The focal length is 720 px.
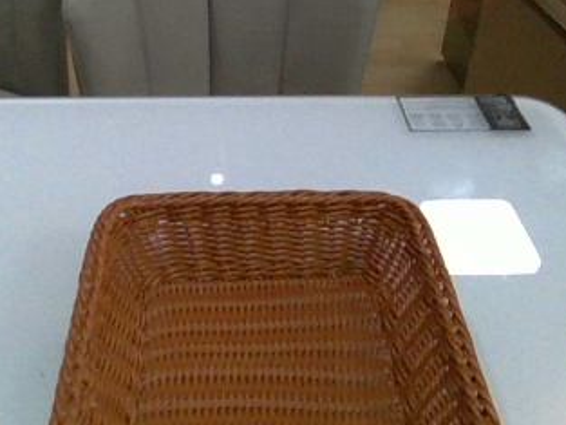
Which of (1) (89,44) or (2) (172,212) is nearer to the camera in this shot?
(2) (172,212)

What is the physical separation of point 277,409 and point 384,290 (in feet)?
0.430

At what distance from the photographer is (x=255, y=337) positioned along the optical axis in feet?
1.721

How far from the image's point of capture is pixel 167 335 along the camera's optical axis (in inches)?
20.31

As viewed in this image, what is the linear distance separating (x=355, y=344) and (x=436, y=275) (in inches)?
3.06

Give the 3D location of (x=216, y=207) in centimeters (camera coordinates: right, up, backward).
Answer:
(-5.0, 0.4, -53.6)

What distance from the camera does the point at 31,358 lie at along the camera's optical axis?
1.640 feet

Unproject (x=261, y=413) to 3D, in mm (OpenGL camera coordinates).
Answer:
(-15, -129, -478)

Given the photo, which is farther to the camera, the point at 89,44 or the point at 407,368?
the point at 89,44

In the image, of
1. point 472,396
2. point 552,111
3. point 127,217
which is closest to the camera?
point 472,396

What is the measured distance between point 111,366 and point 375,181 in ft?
1.143

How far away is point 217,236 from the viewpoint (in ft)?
1.795

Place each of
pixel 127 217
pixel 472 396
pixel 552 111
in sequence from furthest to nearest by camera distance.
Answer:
pixel 552 111 > pixel 127 217 > pixel 472 396

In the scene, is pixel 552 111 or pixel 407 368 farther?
pixel 552 111

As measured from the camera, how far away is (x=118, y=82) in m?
0.992

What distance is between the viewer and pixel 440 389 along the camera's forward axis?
45.4 cm

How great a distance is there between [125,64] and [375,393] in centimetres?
66.6

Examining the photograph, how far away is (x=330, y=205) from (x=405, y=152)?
250 mm

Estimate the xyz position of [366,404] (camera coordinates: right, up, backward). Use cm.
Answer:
(5.3, -12.4, -48.9)

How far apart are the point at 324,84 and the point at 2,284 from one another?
0.638m

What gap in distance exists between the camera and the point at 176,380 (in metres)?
0.488

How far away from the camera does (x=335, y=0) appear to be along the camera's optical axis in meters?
1.010

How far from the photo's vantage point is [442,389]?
45.2 cm
